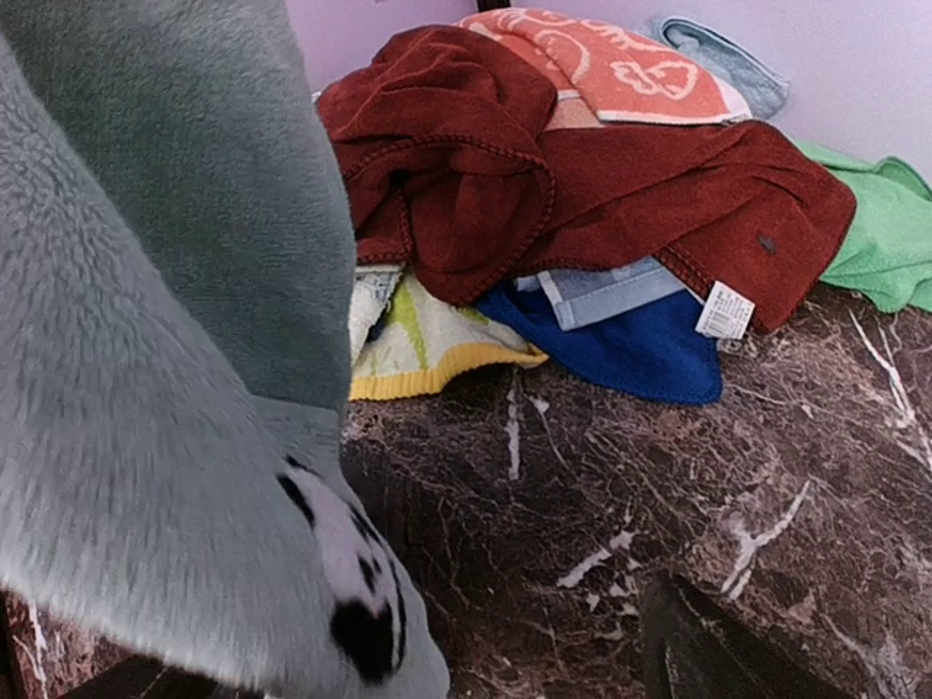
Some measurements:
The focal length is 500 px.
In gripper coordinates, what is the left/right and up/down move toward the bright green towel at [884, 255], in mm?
Move 263 mm right and 44 mm up.
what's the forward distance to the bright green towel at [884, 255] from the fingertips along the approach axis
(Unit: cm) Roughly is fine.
Estimated 16 cm.
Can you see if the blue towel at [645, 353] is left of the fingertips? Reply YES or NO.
NO
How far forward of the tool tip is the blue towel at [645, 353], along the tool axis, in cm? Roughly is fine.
I'd say 15 cm.
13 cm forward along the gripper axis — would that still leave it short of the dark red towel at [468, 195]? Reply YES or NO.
YES
